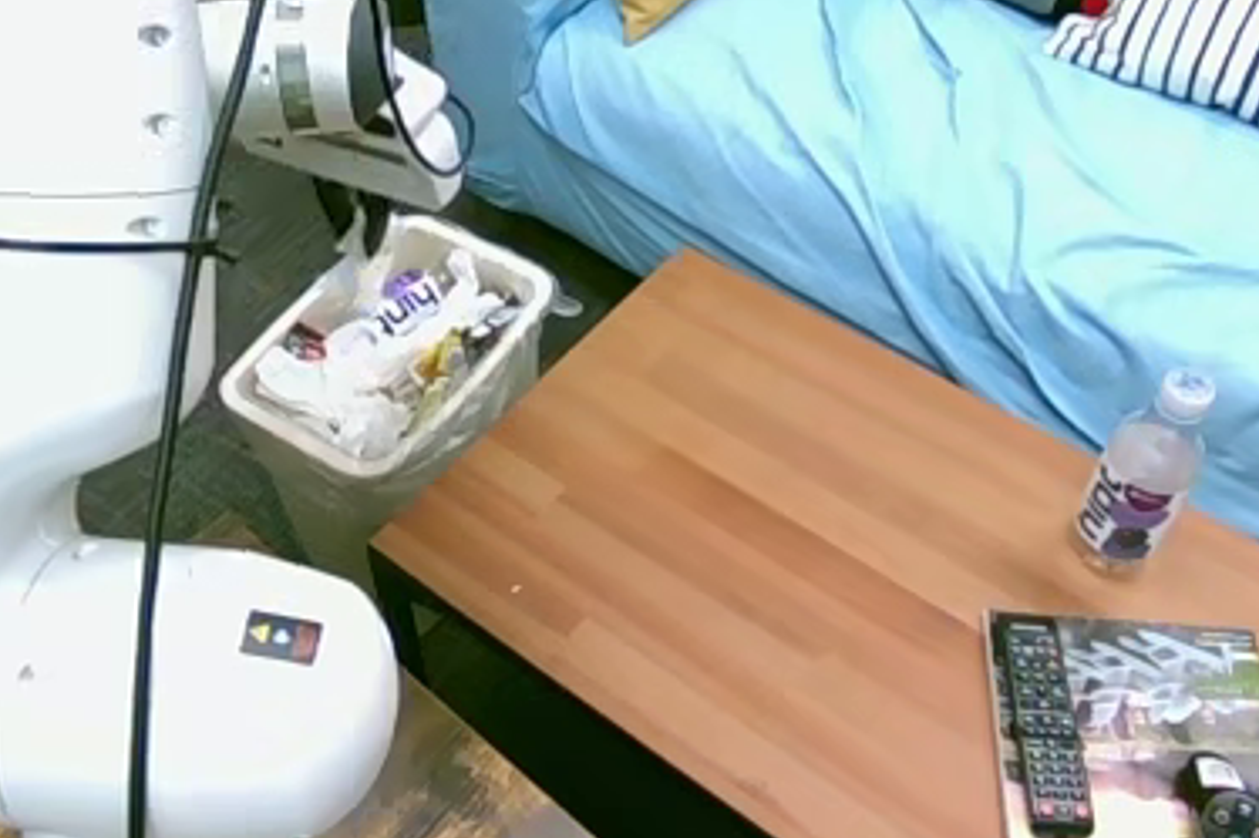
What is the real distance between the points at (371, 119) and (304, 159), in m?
0.204
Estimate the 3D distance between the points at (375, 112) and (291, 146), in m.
0.209
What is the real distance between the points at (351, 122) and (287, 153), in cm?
21.1
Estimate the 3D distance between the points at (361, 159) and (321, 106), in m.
0.176
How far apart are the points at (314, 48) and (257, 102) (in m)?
0.053
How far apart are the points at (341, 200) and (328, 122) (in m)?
0.231
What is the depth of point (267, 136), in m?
0.908
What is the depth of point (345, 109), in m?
0.896
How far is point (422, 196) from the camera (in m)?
1.066
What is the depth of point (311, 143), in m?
1.080
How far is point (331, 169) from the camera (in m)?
1.093
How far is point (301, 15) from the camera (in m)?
0.885
